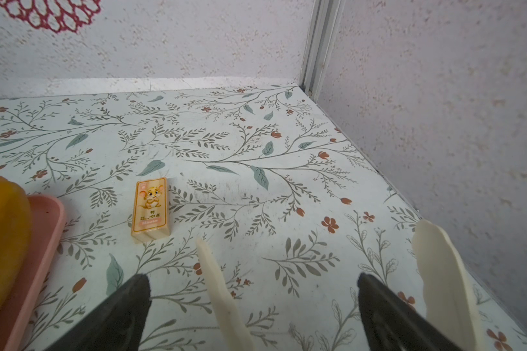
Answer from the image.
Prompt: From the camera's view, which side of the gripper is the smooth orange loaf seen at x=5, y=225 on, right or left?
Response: Left

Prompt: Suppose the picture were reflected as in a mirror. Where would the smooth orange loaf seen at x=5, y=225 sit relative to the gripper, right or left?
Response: Right

